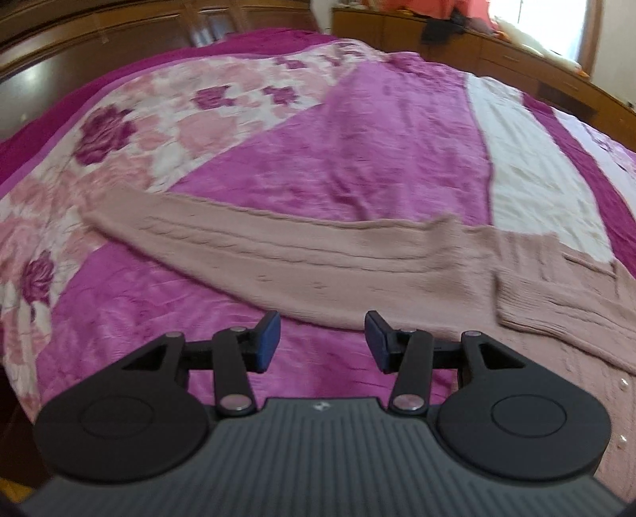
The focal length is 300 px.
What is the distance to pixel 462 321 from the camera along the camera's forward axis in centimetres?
23.2

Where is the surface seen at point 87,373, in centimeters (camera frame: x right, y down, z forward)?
(-19.5, 10.7, 16.8)

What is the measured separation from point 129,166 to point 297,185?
241mm

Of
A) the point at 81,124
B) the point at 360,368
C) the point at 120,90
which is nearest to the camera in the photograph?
the point at 360,368

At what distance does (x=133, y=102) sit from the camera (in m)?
0.376

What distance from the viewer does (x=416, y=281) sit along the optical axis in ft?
0.864

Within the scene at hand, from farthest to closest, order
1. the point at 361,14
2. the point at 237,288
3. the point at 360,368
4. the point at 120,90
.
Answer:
the point at 361,14 > the point at 120,90 > the point at 237,288 > the point at 360,368

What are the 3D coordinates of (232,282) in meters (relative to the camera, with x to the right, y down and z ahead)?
(-0.079, 0.033, 0.251)

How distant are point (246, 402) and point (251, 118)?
51.6 cm

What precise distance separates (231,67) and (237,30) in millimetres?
518

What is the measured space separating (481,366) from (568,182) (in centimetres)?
66.3

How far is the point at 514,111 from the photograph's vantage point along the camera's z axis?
31.03 inches

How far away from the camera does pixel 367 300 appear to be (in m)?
0.248

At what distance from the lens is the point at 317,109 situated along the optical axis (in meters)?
0.572

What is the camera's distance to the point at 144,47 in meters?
0.550

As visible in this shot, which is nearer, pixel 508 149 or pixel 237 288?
pixel 237 288

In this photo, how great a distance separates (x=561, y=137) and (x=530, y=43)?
1.751m

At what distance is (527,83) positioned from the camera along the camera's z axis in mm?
1610

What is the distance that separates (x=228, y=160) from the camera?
15.85 inches

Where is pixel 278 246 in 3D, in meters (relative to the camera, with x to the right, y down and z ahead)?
(-0.043, 0.001, 0.290)

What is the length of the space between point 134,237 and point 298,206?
19.3 cm

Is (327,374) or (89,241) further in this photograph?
(89,241)

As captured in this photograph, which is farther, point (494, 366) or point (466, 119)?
point (466, 119)
